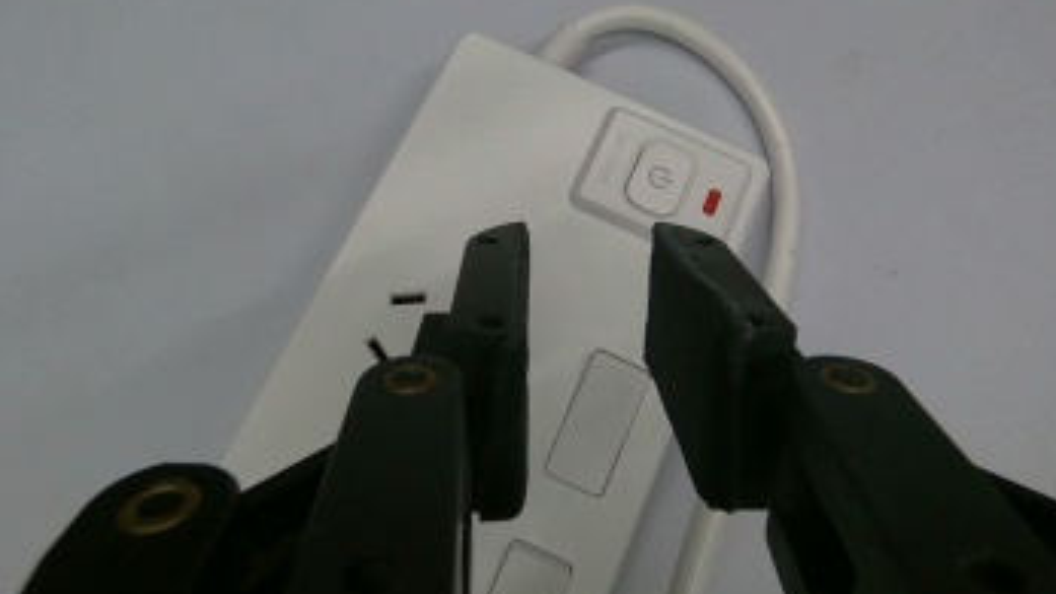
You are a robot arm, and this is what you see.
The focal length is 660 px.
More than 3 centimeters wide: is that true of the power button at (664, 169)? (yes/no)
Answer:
no
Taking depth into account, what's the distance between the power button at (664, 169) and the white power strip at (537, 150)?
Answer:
As the crow flies, the power button at (664, 169) to the white power strip at (537, 150) is 3 centimeters.
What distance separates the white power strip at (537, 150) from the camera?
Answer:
The white power strip at (537, 150) sits 16 centimeters from the camera.
